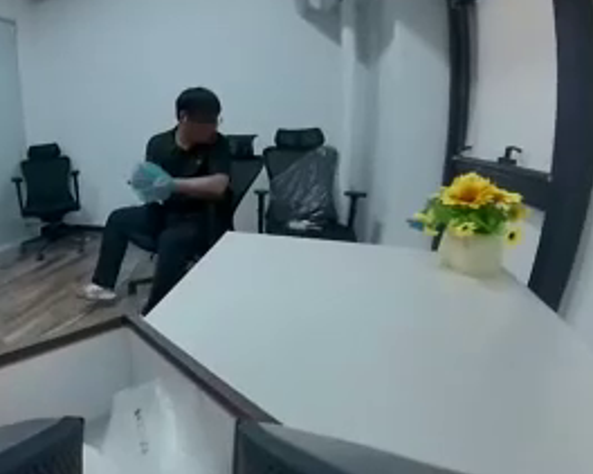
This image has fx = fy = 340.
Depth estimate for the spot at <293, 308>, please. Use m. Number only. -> 0.469
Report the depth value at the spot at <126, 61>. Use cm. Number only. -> 264.8
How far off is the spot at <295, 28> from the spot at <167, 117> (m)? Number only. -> 1.311
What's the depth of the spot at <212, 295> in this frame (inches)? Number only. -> 18.8
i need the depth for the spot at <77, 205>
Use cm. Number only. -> 271.0
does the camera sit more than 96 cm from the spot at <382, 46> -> Yes
